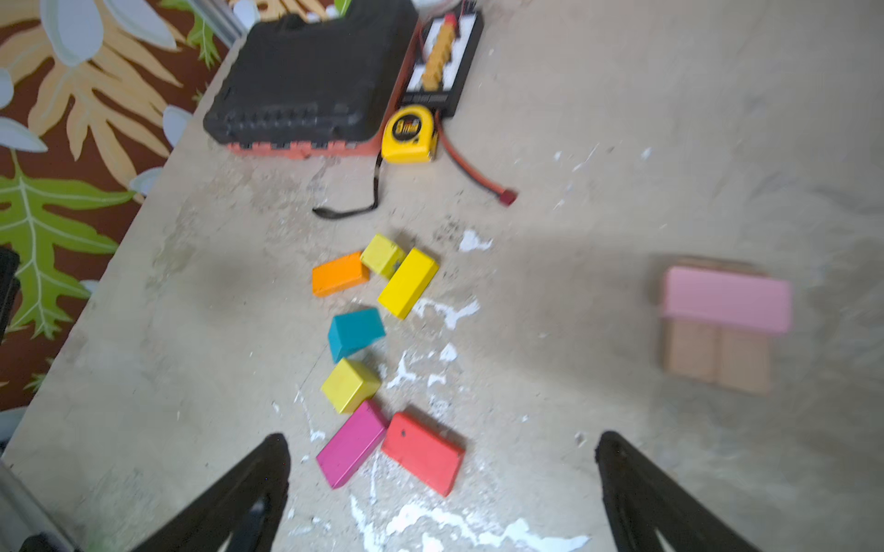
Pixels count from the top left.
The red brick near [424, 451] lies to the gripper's left.
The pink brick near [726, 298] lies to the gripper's right.
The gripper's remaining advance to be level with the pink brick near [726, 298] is 3.9 in.
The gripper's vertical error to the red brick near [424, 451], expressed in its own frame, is 5.0 in down.
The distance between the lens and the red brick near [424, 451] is 9.1 in.
